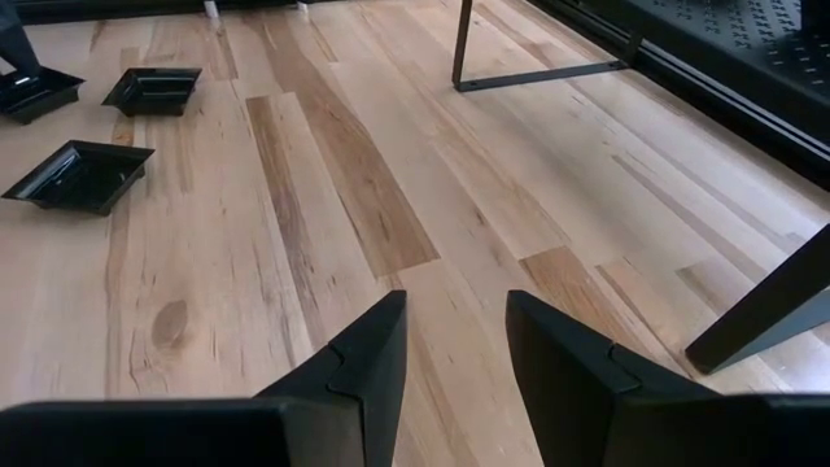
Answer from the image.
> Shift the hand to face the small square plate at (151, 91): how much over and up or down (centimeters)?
I'd say 25.1 cm to the left and 4.8 cm up.
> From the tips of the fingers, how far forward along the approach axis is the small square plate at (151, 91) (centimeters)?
28.7 cm or so.
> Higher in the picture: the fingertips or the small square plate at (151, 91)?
The small square plate at (151, 91) is higher in the picture.
